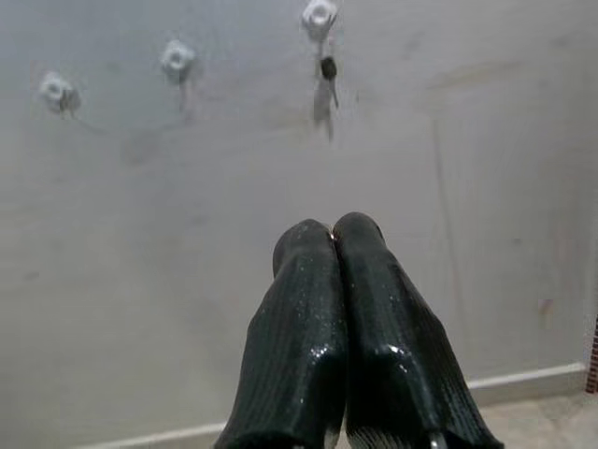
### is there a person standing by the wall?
no, nobody's there

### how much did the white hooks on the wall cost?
can't tell from the photo

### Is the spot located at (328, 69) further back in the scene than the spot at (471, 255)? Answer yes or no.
No.

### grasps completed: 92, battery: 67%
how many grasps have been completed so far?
92 grasps have been completed.

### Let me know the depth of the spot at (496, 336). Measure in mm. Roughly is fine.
861 millimetres.

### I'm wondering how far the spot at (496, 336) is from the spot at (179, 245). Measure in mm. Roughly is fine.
729 millimetres.

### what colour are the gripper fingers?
black

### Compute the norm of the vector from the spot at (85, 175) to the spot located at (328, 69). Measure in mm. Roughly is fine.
503 millimetres.

